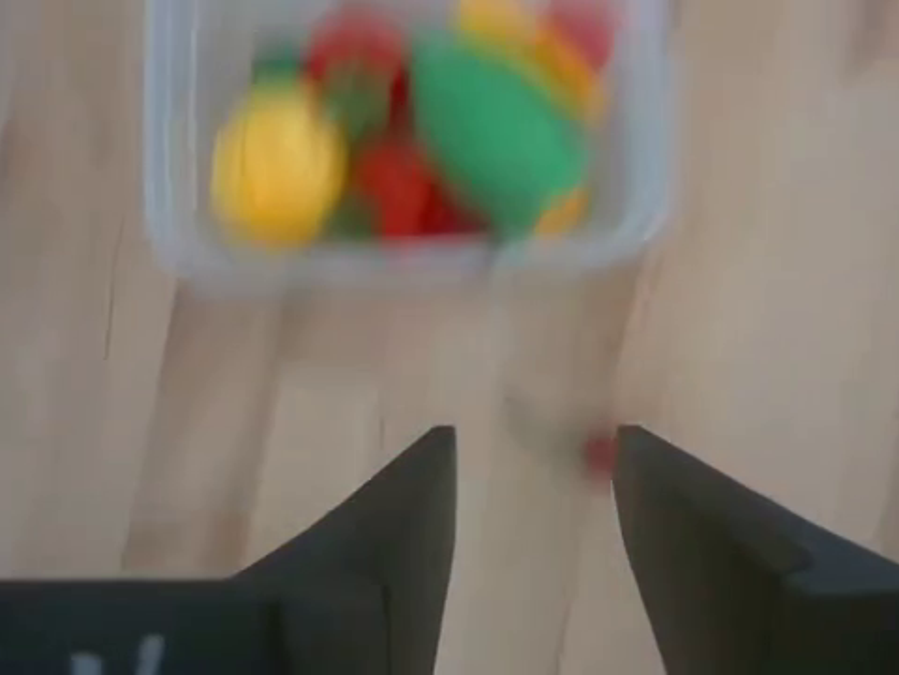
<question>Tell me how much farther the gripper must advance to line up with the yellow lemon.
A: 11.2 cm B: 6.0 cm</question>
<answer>A</answer>
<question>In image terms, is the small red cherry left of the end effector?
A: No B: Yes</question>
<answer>A</answer>
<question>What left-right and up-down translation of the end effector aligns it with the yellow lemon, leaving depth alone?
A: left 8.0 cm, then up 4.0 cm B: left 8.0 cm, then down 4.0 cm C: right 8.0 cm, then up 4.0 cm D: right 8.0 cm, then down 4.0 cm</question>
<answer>A</answer>
